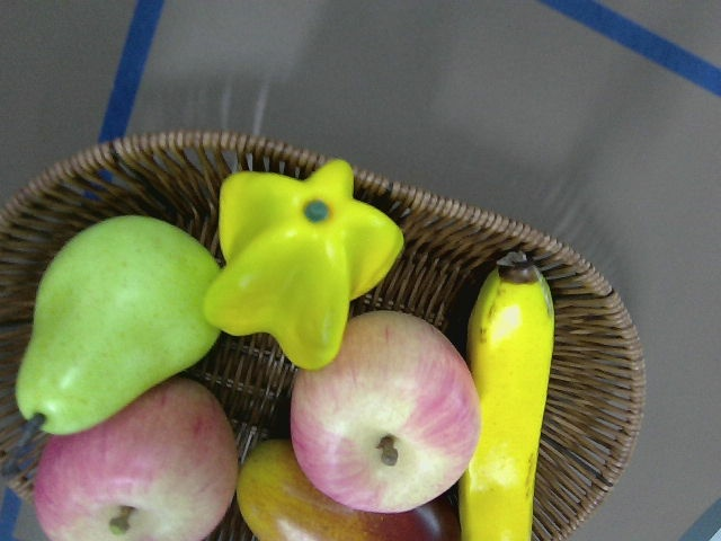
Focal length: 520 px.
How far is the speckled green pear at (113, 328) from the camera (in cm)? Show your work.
Real size ≈ 6.1 cm
Opposite edges: (62, 248), (150, 386)
Apparent size = √((150 − 62)² + (386 − 248)²) = 164 px
Distance = focal length × real size ÷ apparent size = 520 × 6.1 ÷ 164 = 19.3 cm
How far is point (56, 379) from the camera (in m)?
0.169
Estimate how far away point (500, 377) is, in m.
0.222
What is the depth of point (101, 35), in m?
0.213
